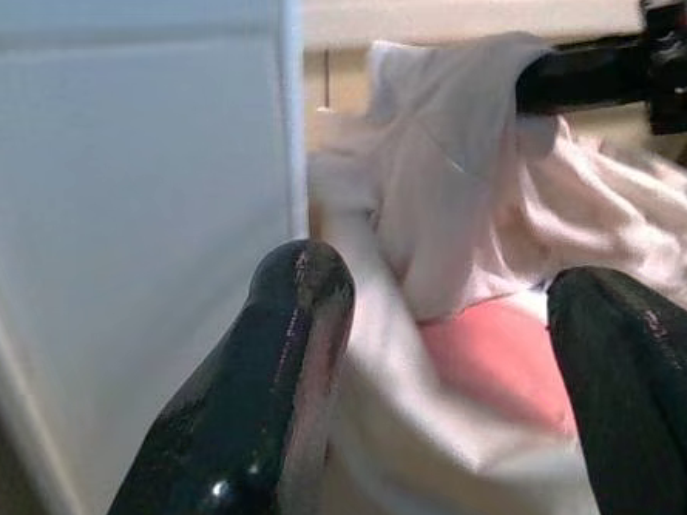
**Pixel (442, 111) or pixel (355, 195): which one is farther away from the camera?**
pixel (355, 195)

**Say which is more distant from the camera: pixel (105, 130) or pixel (627, 296).**
pixel (105, 130)

**What depth does the camera see pixel (155, 136) at (millimetres)? No need to be exact. Number only.**
240

**how much behind pixel (98, 26) is pixel (655, 50)
In millimetres, please. No need to be exact. Number only.**
45

